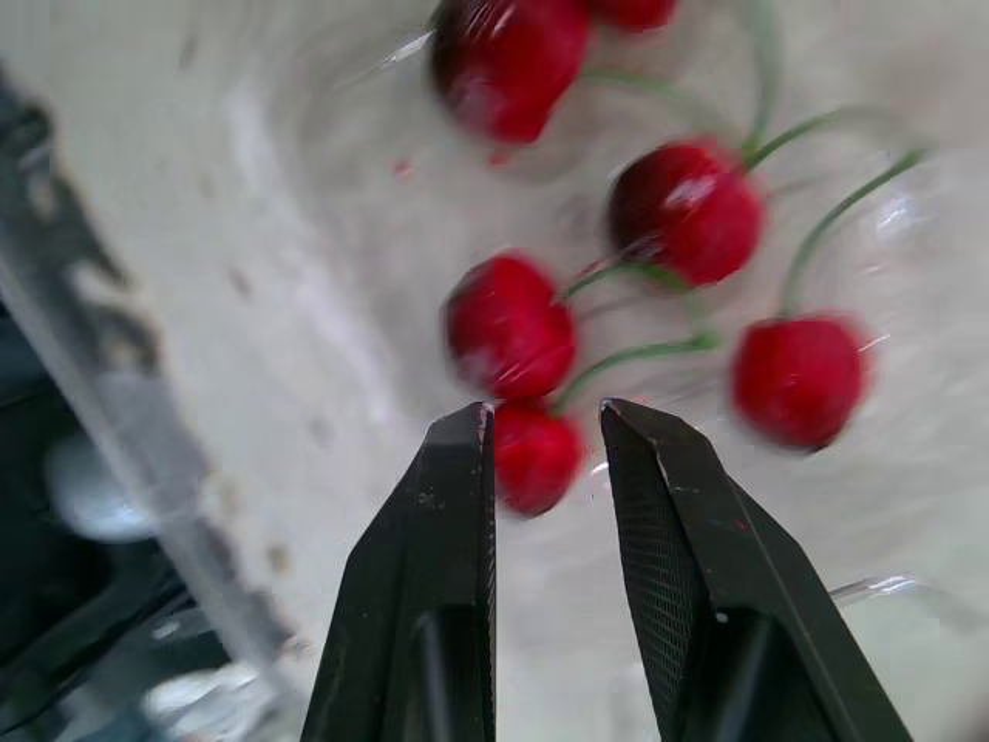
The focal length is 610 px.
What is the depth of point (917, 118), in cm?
12.2
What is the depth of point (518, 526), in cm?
15.6
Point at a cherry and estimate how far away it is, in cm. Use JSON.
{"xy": [533, 458], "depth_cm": 13.2}
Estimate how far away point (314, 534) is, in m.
0.167
